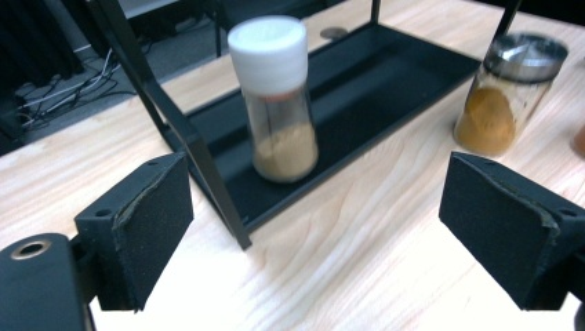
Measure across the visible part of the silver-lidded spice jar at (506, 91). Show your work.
True size ≈ 5.8 cm
Opposite edges: (475, 76), (535, 106)
Size in the image = √((535 - 475)² + (106 - 76)²) = 67 px
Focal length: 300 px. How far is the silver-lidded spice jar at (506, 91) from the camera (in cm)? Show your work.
Distance from the camera = focal length · true size / size in the image = 300 · 5.8 / 67 = 26.0 cm
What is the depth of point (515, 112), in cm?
26.8
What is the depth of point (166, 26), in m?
2.351
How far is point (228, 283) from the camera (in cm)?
22.1
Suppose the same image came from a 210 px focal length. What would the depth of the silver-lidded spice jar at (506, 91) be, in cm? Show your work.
Distance from the camera = focal length · true size / size in the image = 210 · 5.8 / 67 = 18.2 cm
